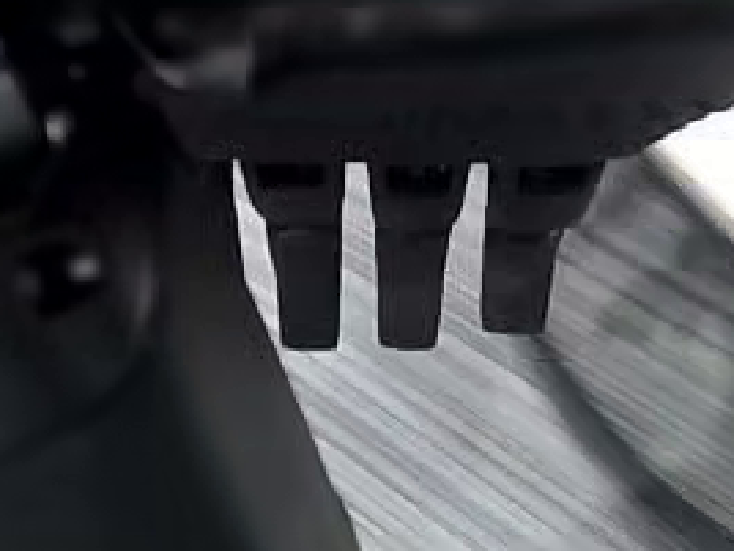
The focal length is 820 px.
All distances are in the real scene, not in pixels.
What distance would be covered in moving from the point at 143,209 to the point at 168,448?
0.016m

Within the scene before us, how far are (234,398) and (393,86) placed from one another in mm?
25

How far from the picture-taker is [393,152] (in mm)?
72

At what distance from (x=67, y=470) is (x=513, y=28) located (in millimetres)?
41

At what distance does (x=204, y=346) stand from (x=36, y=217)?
1.4cm

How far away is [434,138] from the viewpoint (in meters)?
0.071

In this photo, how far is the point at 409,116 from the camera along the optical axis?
0.066 metres

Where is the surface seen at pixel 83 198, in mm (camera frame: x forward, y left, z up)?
(50, 17, 5)

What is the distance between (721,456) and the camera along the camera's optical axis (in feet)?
1.831

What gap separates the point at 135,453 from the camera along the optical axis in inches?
2.03

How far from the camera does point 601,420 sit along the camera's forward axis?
58.4 centimetres

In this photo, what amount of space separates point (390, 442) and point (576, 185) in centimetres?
51.2

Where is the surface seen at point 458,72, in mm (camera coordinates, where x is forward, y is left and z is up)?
(60, -6, 14)

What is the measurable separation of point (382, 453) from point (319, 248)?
0.491 meters

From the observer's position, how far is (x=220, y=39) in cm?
5.6

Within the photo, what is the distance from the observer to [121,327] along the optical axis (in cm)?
5.0

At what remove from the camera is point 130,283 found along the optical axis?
0.050 metres

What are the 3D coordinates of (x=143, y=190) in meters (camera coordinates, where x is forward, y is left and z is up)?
(0.055, 0.015, 0.006)
